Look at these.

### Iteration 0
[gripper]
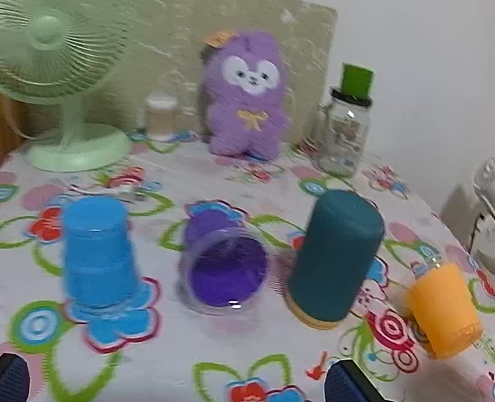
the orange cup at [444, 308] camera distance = 279 mm
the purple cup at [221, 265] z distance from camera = 339 mm
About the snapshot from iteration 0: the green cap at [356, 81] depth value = 533 mm

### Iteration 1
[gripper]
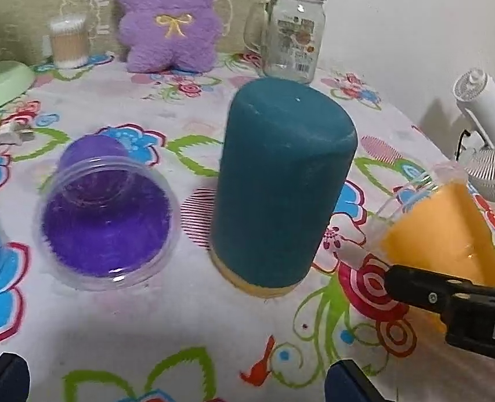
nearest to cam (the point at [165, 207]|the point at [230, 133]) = the point at [230, 133]
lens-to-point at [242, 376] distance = 163 mm
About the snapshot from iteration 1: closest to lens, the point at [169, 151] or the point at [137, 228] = the point at [137, 228]
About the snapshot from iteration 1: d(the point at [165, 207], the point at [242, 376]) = 98 mm

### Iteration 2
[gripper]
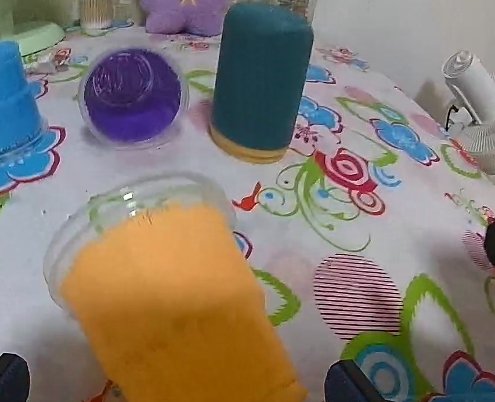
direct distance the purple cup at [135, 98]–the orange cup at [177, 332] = 253 mm
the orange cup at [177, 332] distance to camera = 95 mm
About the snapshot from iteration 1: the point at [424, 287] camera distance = 157 mm
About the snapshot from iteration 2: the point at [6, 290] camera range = 143 mm
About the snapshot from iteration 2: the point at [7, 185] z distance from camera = 200 mm
